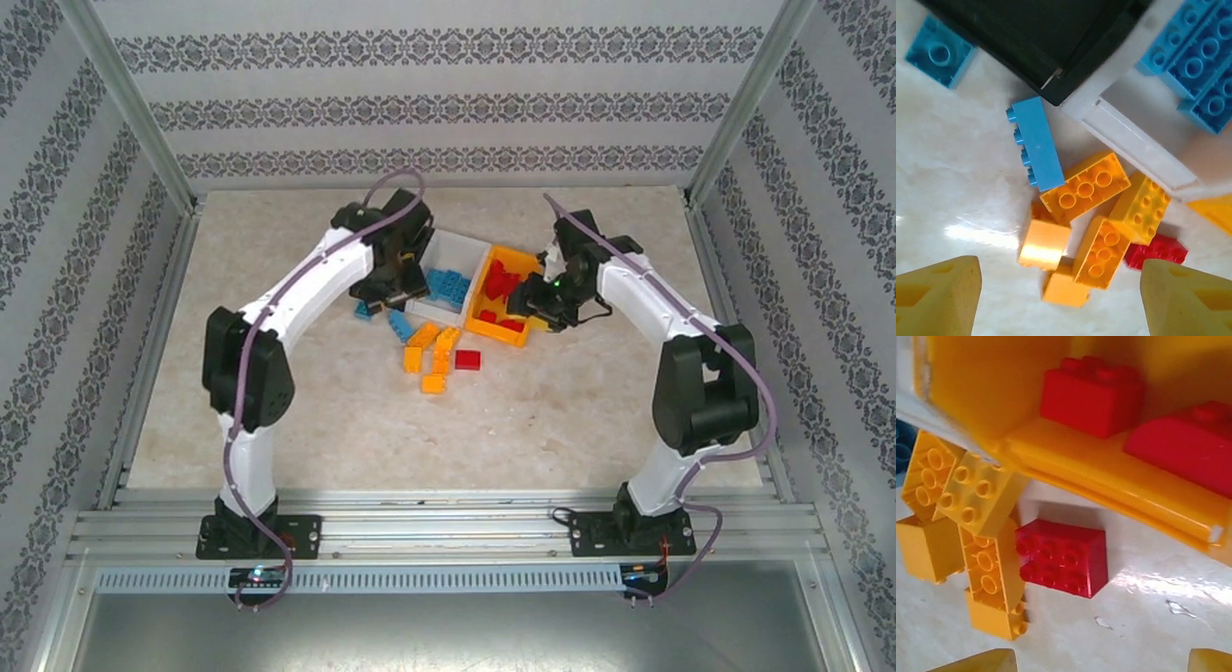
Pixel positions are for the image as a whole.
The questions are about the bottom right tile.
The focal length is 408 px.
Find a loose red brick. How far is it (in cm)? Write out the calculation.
Position in the image: (1064, 555)
Opposite edges: (1015, 549), (1107, 566)
Size in pixels = sqrt((1107 - 1015)**2 + (566 - 549)**2) = 94 px
Actual size ~ 5.1 cm
Distance from the camera = focal length * actual size / size in pixels = 408 * 5.1 / 94 = 22.1 cm
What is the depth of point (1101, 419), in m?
0.157
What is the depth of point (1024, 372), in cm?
16.7
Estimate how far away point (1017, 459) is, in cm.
17.7
